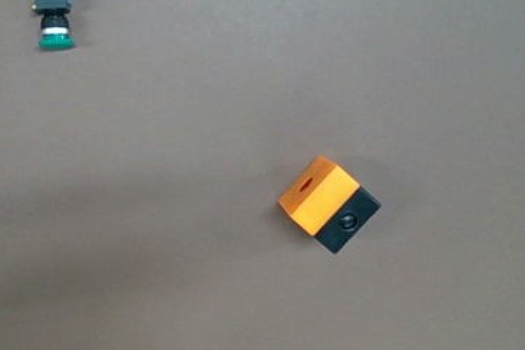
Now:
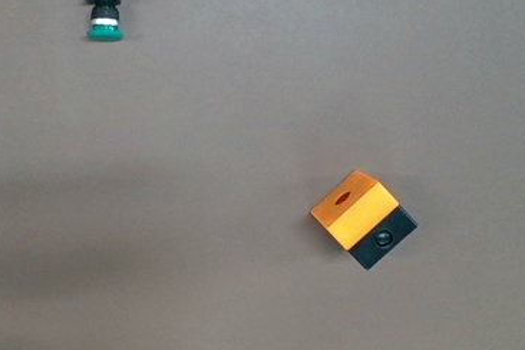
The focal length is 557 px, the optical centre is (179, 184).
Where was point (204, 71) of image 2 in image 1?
[158, 70]
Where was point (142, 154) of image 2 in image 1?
[106, 157]
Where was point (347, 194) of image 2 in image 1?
[310, 180]
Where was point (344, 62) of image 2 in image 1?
[297, 49]
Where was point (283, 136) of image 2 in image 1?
[243, 129]
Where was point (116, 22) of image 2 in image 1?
[67, 30]
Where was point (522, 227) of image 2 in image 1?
[493, 198]
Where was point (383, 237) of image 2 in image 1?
[348, 220]
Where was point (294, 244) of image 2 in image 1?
[265, 234]
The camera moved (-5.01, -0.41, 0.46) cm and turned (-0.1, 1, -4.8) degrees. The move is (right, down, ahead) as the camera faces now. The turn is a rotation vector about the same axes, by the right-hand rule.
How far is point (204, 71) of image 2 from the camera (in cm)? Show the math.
Match in image 1: (158, 70)
Lens distortion: small
Without the rotation = (158, 70) rotated by (0.1, -1, 4.8) degrees = (158, 67)
Disparity in x = 158 - 204 = -46 px
Pixels from centre = 158 - 179 = -21 px
Depth = (focal length * move right - pixels from centre * move ahead) / disparity = (557 * (-5.01) - (-21) * 0.46) / (-46) = (-2790.57 - (-9.66)) / (-46) = -2780.91 / (-46) = 60.5 cm
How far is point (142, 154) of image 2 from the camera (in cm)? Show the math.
Match in image 1: (106, 157)
Lens distortion: small
Without the rotation = (106, 157) rotated by (0.1, -1, 4.8) degrees = (99, 150)
Disparity in x = 99 - 142 = -43 px
Pixels from centre = 99 - 179 = -80 px
Depth = (focal length * move right - pixels from centre * move ahead) / disparity = (557 * (-5.01) - (-80) * 0.46) / (-43) = (-2790.57 - (-36.8)) / (-43) = -2753.77 / (-43) = 64.0 cm
